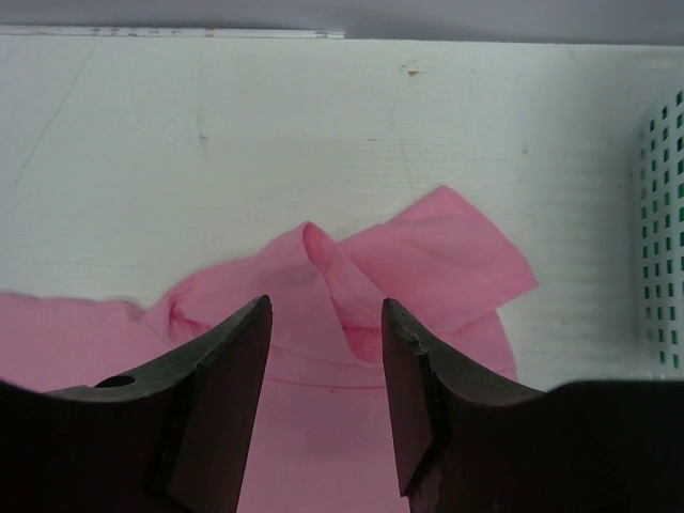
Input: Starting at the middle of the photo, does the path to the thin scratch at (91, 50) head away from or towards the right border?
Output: away from
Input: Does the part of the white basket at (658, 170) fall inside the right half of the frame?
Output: yes
